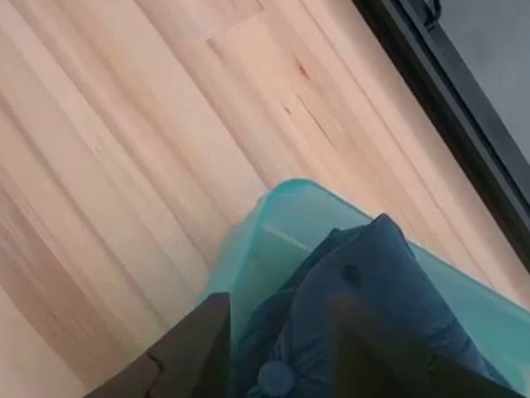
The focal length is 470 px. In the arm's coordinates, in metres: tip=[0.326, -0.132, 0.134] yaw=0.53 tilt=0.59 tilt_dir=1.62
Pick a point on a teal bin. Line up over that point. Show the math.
Teal bin: at (503, 337)
Going straight down, the gripper lands at: (175, 308)
Offset right in the picture ≈ 0.192 m
Offset up in the picture ≈ -0.017 m
Picture right, in the arm's axes = (cos(yaw), sin(yaw)) = (cos(0.53), sin(0.53)) = (0.863, 0.506)
Picture up, in the arm's axes = (-sin(yaw), cos(yaw)) = (-0.506, 0.863)
Move = offset right × picture right + offset up × picture up = 0.192 × (0.863, 0.506) + (-0.017) × (-0.506, 0.863) = (0.174, 0.082) m
Target = tip + move = (0.326, -0.132) + (0.174, 0.082) = (0.500, -0.050) m
Distance to move = √(0.174² + 0.082²) = 0.192 m
Lined up before the move (within 0.02 m)? 0.192 ≥ 0.02, so no
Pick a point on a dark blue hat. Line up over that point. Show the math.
Dark blue hat: at (372, 277)
Going straight down, the gripper lands at: (175, 308)
Offset right in the picture ≈ 0.062 m
Offset up in the picture ≈ 0.012 m
Picture right, in the arm's axes = (cos(yaw), sin(yaw)) = (cos(0.53), sin(0.53)) = (0.863, 0.506)
Picture up, in the arm's axes = (-sin(yaw), cos(yaw)) = (-0.506, 0.863)
Move = offset right × picture right + offset up × picture up = 0.062 × (0.863, 0.506) + 0.012 × (-0.506, 0.863) = (0.047, 0.042) m
Target = tip + move = (0.326, -0.132) + (0.047, 0.042) = (0.373, -0.090) m
Distance to move = √(0.047² + 0.042²) = 0.063 m
Lined up before the move (within 0.02 m)? 0.063 ≥ 0.02, so no
